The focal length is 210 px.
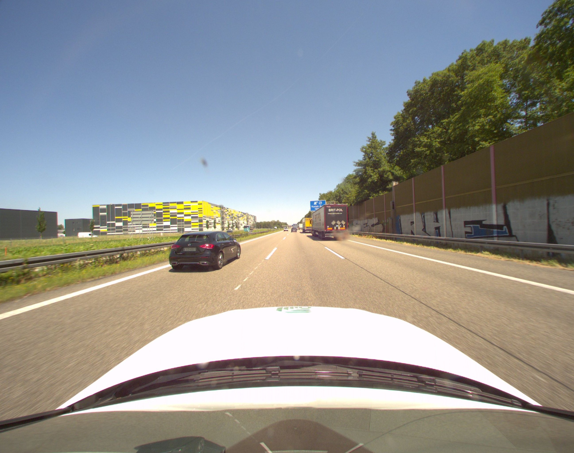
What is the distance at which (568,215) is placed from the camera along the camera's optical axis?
897 centimetres

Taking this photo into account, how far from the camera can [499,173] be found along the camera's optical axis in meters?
11.9

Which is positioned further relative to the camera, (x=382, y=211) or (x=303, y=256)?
(x=382, y=211)

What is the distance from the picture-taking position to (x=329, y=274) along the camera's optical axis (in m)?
6.78

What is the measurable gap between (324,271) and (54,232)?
103565 millimetres

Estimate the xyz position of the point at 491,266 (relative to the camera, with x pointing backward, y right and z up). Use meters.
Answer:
(-7.77, 7.26, -1.47)

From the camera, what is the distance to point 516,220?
1110 centimetres

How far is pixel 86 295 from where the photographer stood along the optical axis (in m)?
5.04

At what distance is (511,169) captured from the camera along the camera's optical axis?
1123 cm

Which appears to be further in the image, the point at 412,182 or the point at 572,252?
the point at 412,182

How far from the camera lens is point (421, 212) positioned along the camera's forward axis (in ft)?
62.9

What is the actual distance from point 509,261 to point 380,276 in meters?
6.73

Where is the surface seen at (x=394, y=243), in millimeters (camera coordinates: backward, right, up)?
(-18536, 8957, -1580)

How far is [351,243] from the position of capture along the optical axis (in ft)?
63.2

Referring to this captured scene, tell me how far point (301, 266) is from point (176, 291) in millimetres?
4544

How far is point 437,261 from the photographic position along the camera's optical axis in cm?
899

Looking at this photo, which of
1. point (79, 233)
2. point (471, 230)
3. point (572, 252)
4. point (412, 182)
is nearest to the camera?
point (572, 252)

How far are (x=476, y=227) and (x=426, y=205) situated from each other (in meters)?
5.35

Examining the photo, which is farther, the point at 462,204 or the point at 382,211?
the point at 382,211

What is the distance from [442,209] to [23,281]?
22280 mm

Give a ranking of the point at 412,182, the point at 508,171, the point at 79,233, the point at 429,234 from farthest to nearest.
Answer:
the point at 79,233
the point at 412,182
the point at 429,234
the point at 508,171

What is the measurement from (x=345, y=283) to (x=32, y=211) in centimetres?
10178

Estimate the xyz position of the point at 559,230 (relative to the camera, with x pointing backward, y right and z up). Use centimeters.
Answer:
(-928, 1162, -24)
